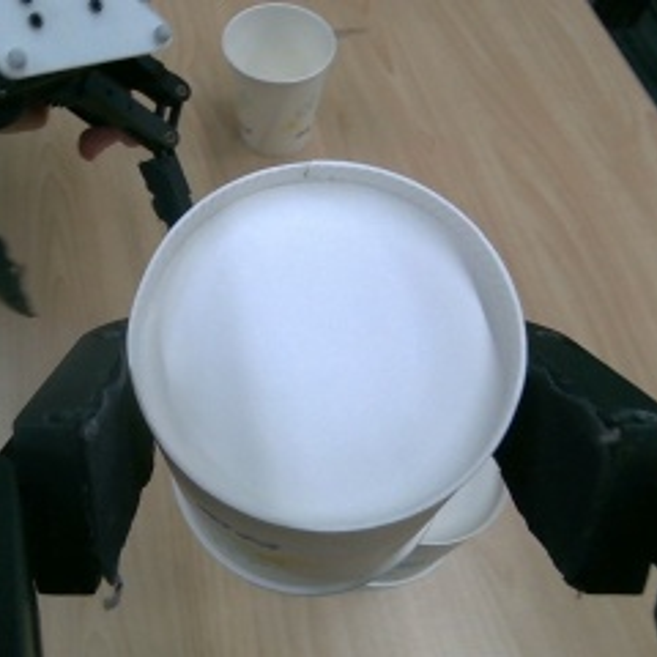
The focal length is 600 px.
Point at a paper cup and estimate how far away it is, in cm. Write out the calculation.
Position in the image: (324, 338)
Opposite edges: (168, 237), (457, 489)
Apparent size = √((457 - 168)² + (489 - 237)²) = 383 px
Physical size ≈ 5.3 cm
Depth = focal length × physical size / apparent size = 600 × 5.3 / 383 = 8.3 cm
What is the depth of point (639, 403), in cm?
7.2
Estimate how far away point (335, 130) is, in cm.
45.6
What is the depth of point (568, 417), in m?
0.076
